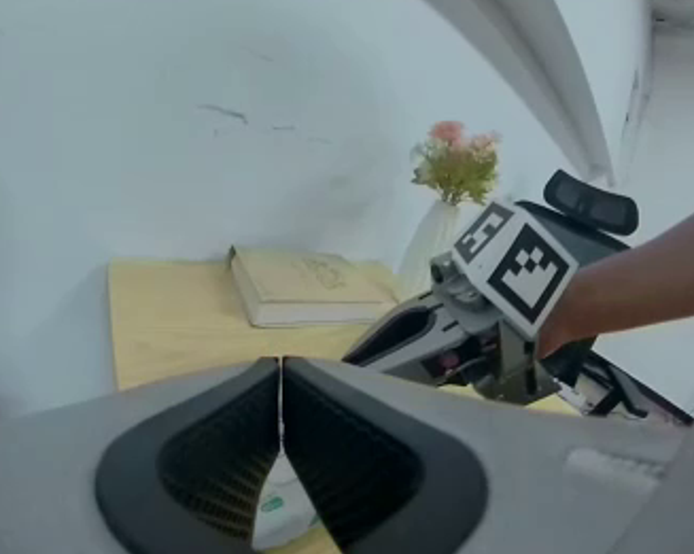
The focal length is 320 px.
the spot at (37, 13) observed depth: 17.7 centimeters
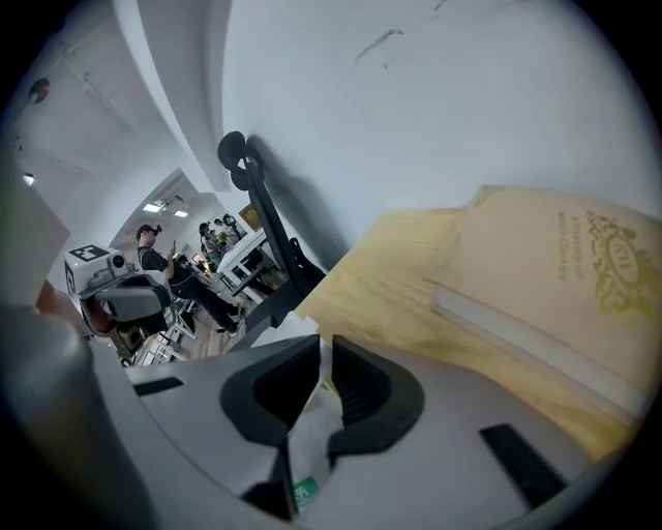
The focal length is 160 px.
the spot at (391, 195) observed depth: 27.7 centimeters
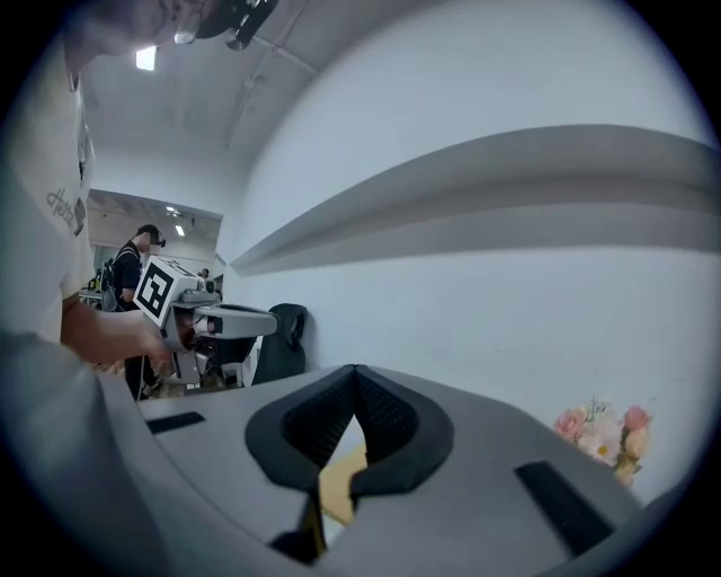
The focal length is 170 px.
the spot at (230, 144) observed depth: 166.0 centimeters
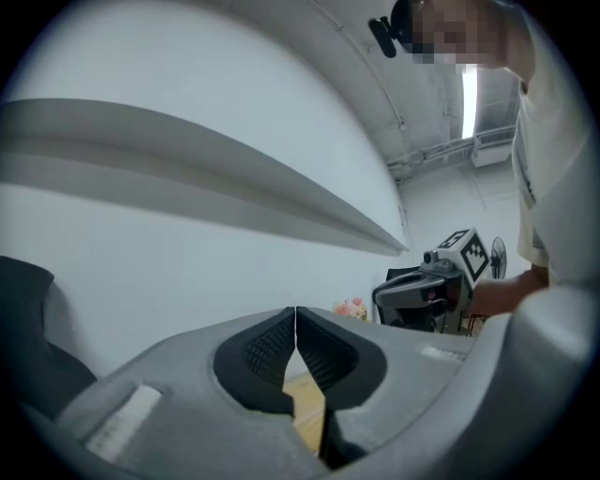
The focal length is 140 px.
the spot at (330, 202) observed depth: 61.5 centimeters
